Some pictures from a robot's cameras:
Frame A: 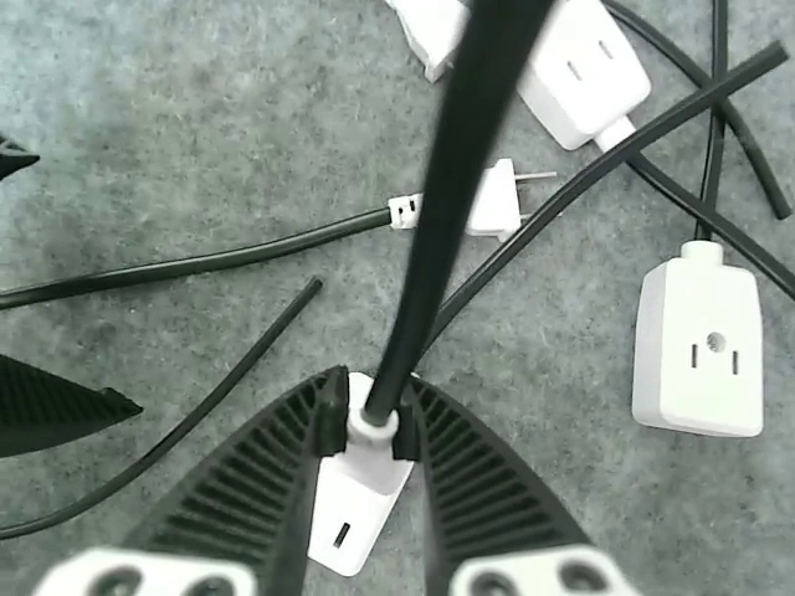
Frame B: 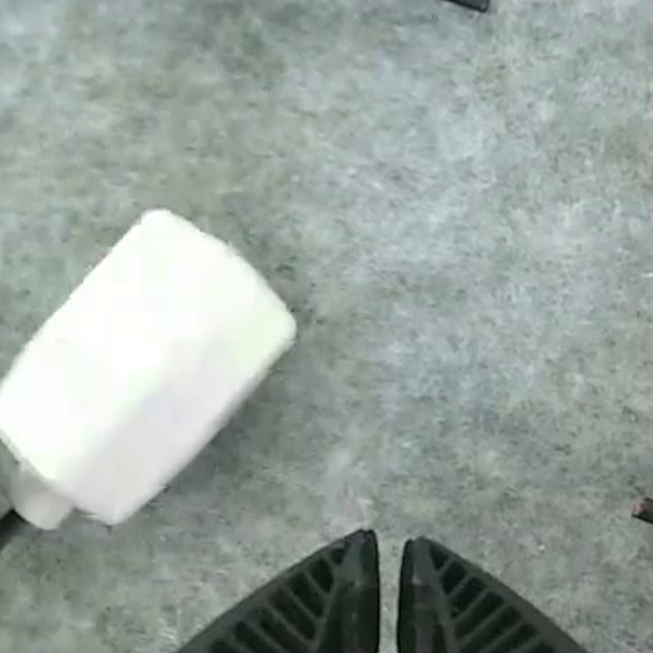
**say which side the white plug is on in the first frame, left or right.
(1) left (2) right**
(2) right

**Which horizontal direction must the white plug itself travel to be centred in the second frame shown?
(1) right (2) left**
(1) right

